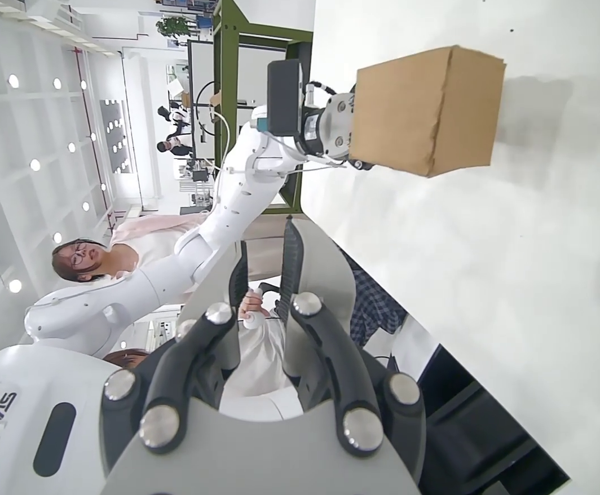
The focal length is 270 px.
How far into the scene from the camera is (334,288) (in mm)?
100

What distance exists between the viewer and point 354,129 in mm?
250

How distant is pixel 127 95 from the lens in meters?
5.523

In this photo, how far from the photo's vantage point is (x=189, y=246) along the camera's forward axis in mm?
537

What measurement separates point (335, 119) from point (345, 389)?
0.271 metres

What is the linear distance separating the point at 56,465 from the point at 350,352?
0.322m

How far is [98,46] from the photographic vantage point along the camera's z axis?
4.904 metres

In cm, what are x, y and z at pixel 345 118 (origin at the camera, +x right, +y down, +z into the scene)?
(4.6, -13.3, 27.7)

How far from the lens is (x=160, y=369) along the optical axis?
0.065 m

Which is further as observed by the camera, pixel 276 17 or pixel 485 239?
pixel 276 17

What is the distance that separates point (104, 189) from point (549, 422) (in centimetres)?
765.0

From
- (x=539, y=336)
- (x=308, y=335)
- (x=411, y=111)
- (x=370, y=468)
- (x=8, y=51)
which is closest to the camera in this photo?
(x=370, y=468)

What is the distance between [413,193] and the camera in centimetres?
38.0

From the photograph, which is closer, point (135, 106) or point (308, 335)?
point (308, 335)

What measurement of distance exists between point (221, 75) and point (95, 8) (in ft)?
18.183

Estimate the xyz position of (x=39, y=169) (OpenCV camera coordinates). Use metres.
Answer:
(-4.585, -1.378, 4.070)

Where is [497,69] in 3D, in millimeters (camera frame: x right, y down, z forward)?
(145, -130, 194)

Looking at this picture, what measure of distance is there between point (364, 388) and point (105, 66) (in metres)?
7.950

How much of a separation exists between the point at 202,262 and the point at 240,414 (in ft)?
0.952

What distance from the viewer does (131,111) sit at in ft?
18.569

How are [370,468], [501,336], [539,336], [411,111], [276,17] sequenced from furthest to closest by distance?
1. [276,17]
2. [501,336]
3. [539,336]
4. [411,111]
5. [370,468]

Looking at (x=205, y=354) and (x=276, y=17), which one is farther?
(x=276, y=17)

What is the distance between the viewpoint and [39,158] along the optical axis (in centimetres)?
409.7
